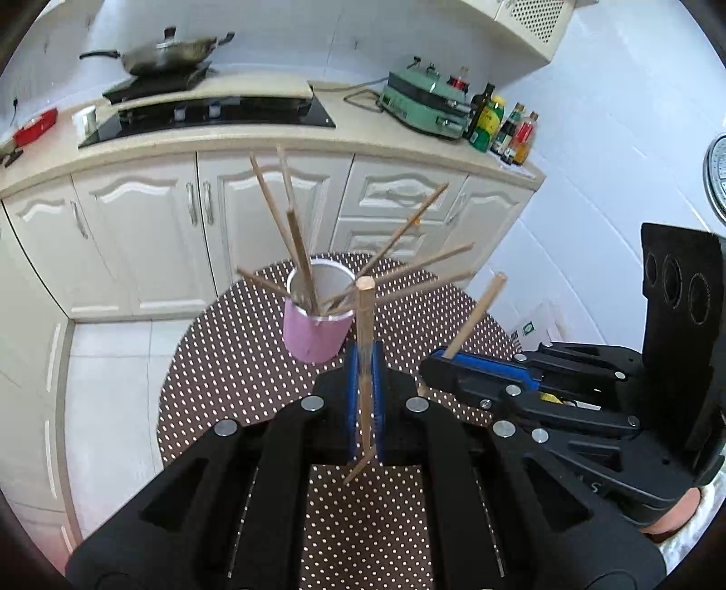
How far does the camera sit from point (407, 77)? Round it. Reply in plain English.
From where the picture was taken, point (407, 77) is about 76 centimetres away.
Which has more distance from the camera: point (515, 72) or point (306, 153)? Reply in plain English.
Of point (306, 153) and point (515, 72), the one farther from the camera is point (515, 72).
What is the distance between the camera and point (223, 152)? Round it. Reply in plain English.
The z-distance from the camera to point (223, 152) is 54 centimetres.
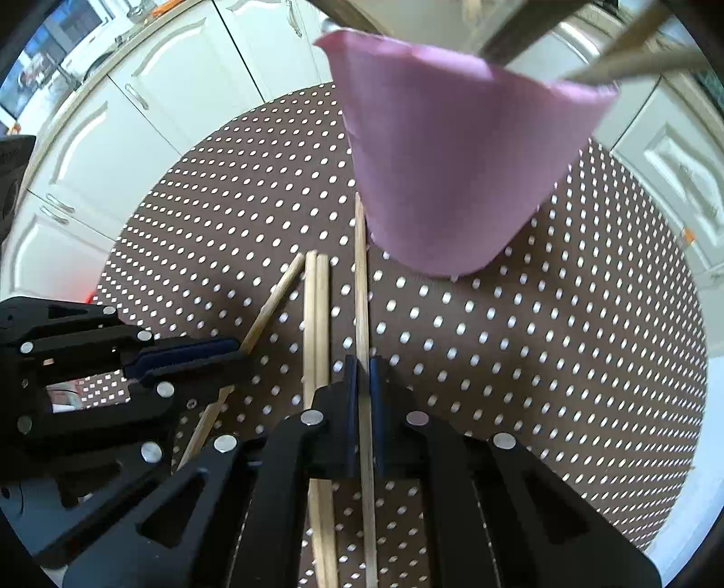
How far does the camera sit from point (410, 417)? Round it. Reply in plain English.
From where the picture was taken, point (410, 417) is about 8 centimetres away.
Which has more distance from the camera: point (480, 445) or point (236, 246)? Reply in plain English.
Of point (236, 246) and point (480, 445), the one farther from the camera is point (236, 246).
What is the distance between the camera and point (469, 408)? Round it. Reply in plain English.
The z-distance from the camera to point (469, 408) is 11 centimetres.
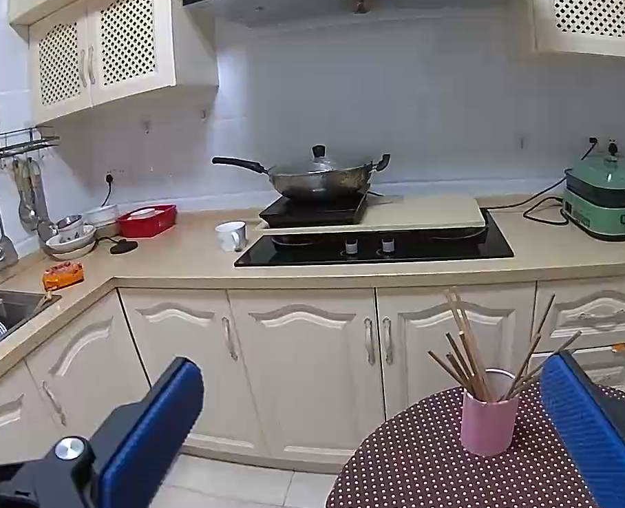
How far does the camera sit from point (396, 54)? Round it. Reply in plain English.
From where the picture was taken, point (396, 54) is about 131 centimetres away.
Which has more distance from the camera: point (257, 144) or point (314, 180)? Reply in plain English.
Of point (314, 180) and point (257, 144), the one farther from the camera is point (257, 144).
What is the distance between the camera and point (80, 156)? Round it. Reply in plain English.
The z-distance from the camera to point (80, 156) is 169 centimetres.
